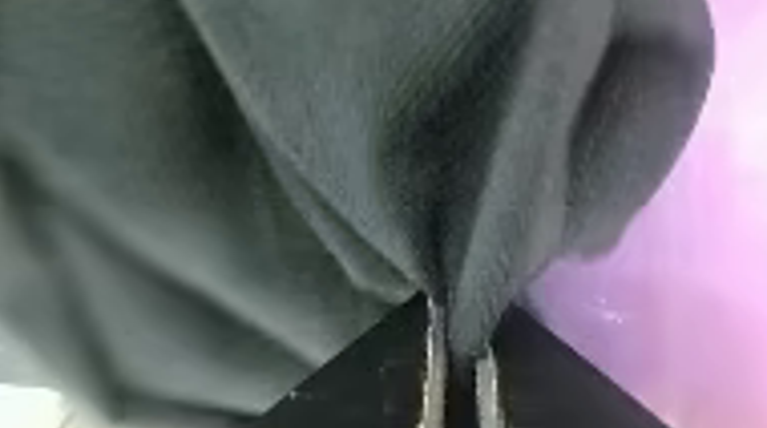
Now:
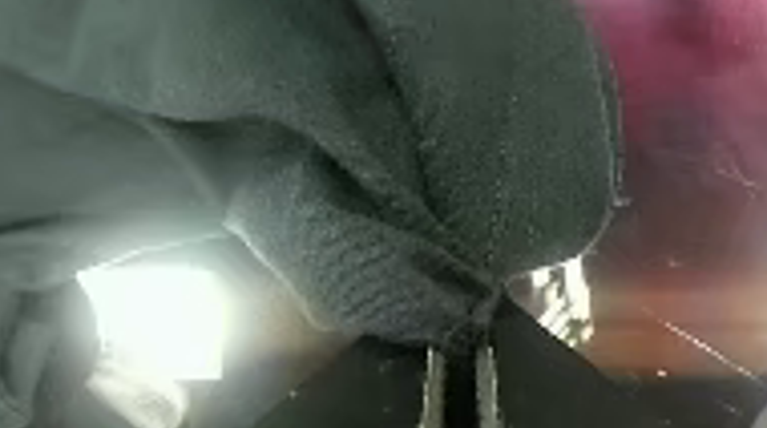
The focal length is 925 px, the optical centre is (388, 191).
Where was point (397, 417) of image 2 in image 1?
on the gripper
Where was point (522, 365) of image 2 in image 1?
on the gripper
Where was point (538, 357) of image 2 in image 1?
on the gripper
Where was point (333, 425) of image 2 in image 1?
on the gripper
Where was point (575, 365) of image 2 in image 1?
on the gripper
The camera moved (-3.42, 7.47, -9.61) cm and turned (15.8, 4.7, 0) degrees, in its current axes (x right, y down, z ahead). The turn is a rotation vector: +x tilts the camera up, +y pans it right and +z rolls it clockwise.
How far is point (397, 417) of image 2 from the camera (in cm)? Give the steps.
Match in image 1: it moves with the camera, so can't triangulate
Estimated depth ≈ 11.6 cm
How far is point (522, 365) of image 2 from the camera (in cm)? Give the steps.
Match in image 1: it moves with the camera, so can't triangulate
Estimated depth ≈ 13.6 cm
